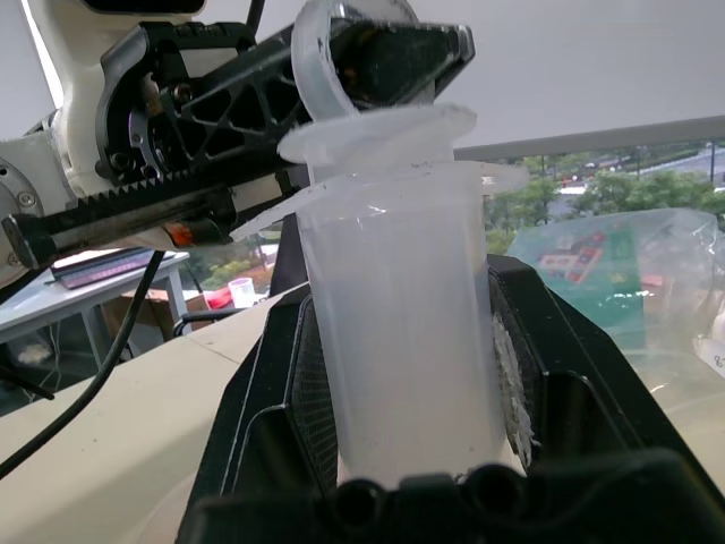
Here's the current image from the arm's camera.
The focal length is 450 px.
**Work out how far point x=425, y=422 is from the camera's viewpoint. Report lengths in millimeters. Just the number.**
78

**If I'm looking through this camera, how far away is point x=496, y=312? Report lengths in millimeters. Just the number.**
79

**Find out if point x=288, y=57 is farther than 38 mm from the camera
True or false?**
True

